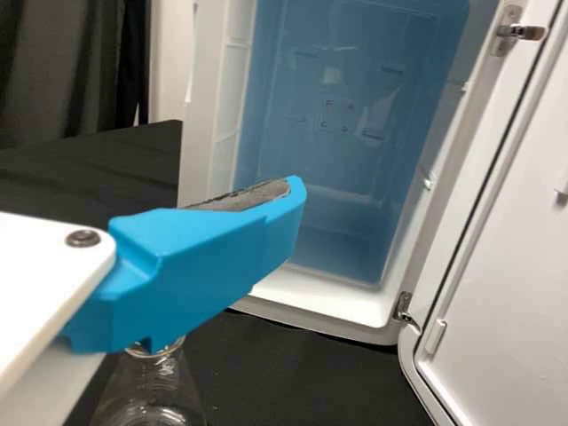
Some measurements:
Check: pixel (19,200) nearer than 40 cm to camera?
No.
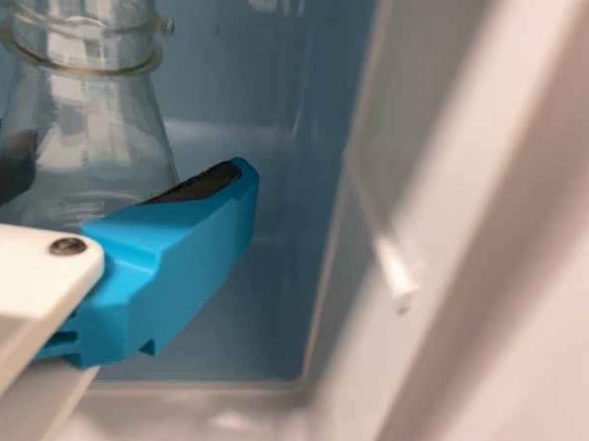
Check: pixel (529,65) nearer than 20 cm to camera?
Yes.
